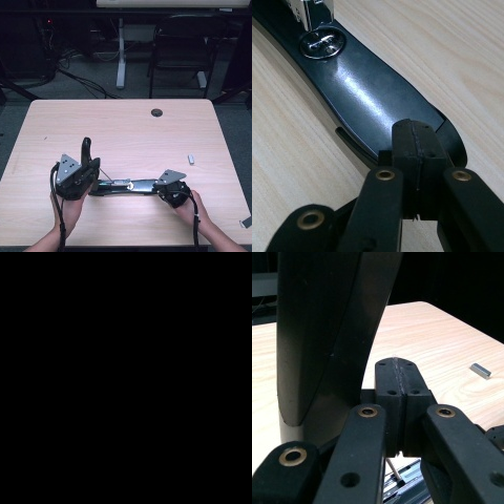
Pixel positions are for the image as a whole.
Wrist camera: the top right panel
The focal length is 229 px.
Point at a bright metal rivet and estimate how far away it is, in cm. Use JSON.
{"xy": [321, 43], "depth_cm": 13.3}
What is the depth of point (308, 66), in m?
0.127
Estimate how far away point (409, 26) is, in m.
0.175
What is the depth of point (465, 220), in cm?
5.3
